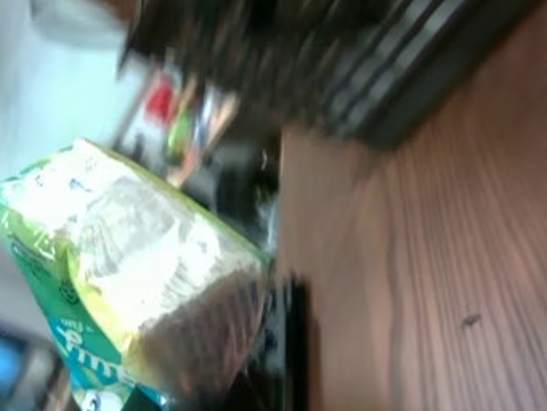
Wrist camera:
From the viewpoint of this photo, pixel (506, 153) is 15 inches away.
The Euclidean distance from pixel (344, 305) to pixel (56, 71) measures 101 inches.
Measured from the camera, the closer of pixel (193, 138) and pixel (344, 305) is pixel (344, 305).
